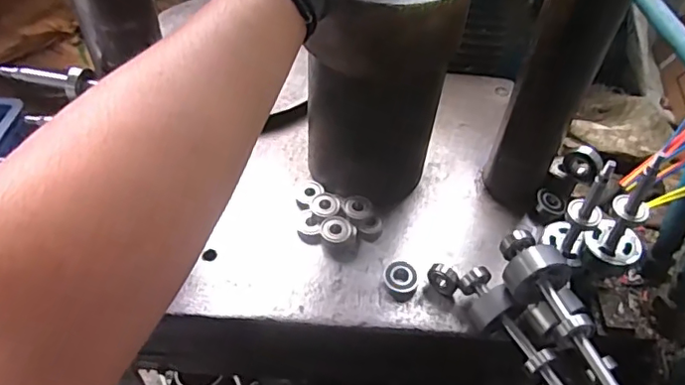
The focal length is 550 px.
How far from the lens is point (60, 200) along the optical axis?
204 millimetres

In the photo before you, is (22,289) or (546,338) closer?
(22,289)

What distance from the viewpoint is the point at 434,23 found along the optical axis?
417mm

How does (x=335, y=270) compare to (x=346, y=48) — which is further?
(x=335, y=270)

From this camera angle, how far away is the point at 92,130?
0.760ft

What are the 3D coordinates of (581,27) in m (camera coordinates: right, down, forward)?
(0.196, -0.136, 0.440)

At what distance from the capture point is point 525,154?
548 millimetres

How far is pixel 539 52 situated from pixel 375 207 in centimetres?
21.8

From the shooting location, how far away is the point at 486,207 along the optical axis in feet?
1.99

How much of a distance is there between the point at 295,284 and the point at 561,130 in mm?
298

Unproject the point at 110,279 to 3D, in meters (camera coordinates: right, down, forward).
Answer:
(-0.087, 0.032, 0.216)

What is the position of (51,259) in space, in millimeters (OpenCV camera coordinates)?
(-100, 23, 198)

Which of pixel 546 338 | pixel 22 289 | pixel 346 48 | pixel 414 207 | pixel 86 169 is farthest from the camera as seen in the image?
pixel 414 207

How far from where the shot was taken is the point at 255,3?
0.31 metres

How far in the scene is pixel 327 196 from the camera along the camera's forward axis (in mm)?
579

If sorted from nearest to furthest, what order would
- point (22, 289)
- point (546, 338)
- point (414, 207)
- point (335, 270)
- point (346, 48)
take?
point (22, 289) → point (346, 48) → point (546, 338) → point (335, 270) → point (414, 207)

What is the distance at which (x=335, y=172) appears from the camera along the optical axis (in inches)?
22.97

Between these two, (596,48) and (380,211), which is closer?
(596,48)

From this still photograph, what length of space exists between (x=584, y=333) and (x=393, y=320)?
6.53 inches

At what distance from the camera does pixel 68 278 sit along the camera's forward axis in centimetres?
20.3

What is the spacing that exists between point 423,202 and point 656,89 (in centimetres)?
67.2

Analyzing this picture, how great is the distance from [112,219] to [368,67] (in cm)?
27.4

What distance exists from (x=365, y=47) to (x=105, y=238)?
269mm
